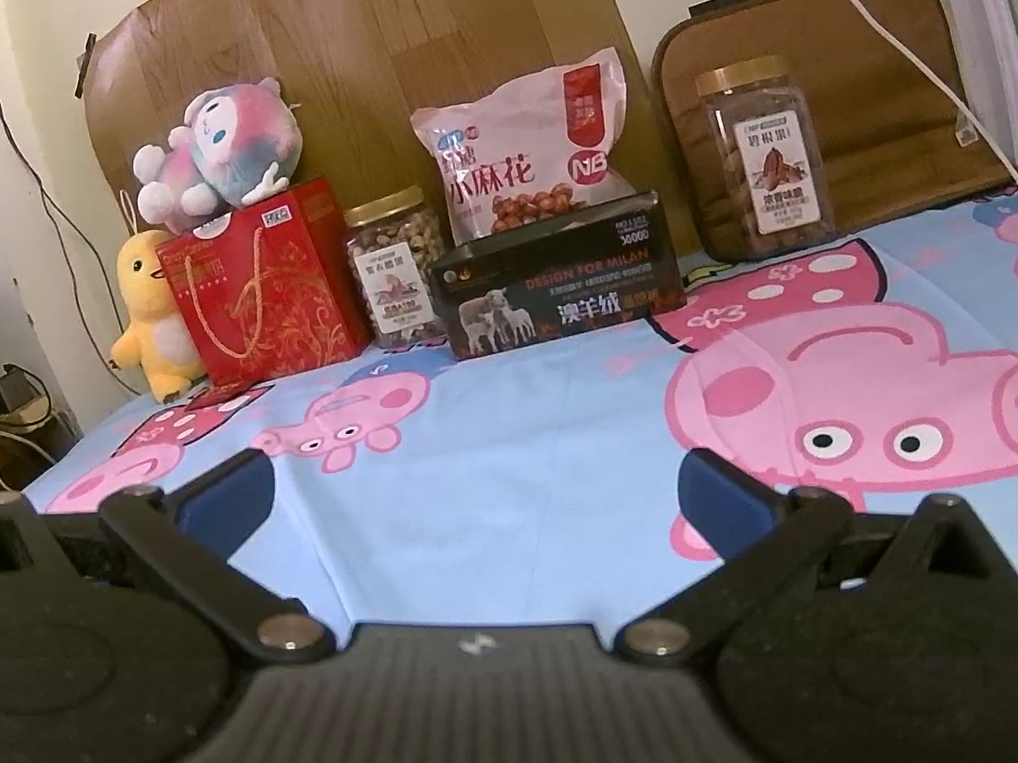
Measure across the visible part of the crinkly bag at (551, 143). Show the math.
Real span ~ 19.9 cm
Opposite edges: (443, 179), (623, 120)
Span in the image = sqrt((623 - 443)**2 + (179 - 120)**2) = 189 px
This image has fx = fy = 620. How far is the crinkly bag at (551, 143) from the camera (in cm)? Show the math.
Depth = focal length * real span / span in the image = 620 * 19.9 / 189 = 65.3 cm
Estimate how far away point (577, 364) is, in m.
0.429
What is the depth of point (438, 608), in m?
0.244
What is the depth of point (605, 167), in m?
0.592
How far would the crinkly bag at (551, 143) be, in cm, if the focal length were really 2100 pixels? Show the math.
Depth = focal length * real span / span in the image = 2100 * 19.9 / 189 = 221.1 cm
